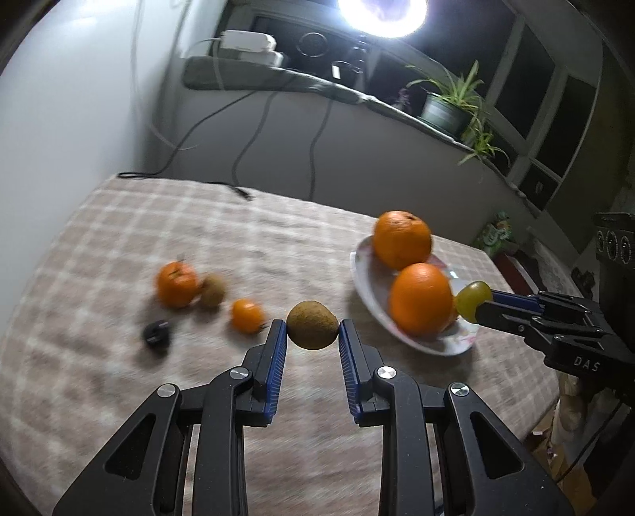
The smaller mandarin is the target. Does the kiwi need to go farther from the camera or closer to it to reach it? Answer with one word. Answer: Farther
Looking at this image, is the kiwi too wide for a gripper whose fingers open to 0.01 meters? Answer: Yes
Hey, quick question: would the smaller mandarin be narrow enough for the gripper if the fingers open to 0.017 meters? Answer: No
